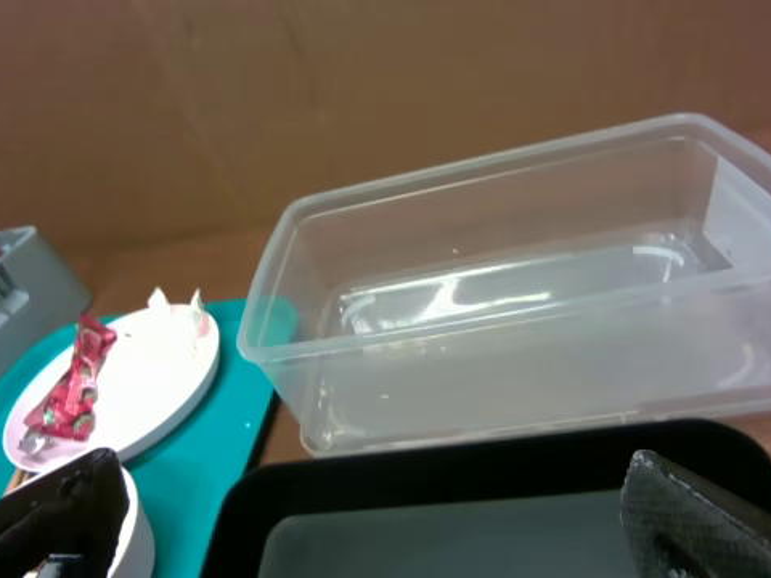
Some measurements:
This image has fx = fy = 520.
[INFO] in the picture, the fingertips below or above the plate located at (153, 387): below
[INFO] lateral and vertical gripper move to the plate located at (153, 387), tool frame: left by 187 mm, down by 190 mm
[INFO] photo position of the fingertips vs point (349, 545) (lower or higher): higher
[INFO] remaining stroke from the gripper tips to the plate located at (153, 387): 292 mm
